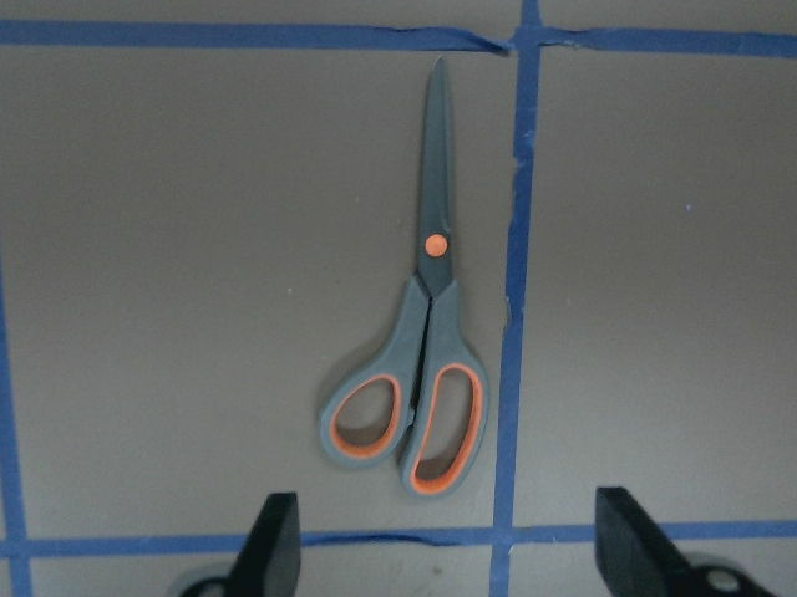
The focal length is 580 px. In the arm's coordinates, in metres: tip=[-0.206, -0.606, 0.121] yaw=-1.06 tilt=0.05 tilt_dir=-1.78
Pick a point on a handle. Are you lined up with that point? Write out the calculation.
Handle: at (446, 351)
Spot straight below the gripper: (418, 388)
Offset right in the image ≈ 0.014 m
Offset up in the image ≈ 0.019 m
Image right, in the arm's axes = (cos(yaw), sin(yaw)) = (cos(-1.06), sin(-1.06)) = (0.489, -0.872)
Image up, in the arm's axes = (-sin(yaw), cos(yaw)) = (0.872, 0.489)
Move = offset right * image right + offset up * image up = 0.014 * (0.489, -0.872) + 0.019 * (0.872, 0.489) = (0.023, -0.003) m
Target = tip + move = (-0.206, -0.606) + (0.023, -0.003) = (-0.183, -0.609) m
Length of the move = sqrt(0.023^2 + (-0.003)^2) = 0.023 m
Lined up (within 0.02 m)? 0.023 >= 0.02, so no
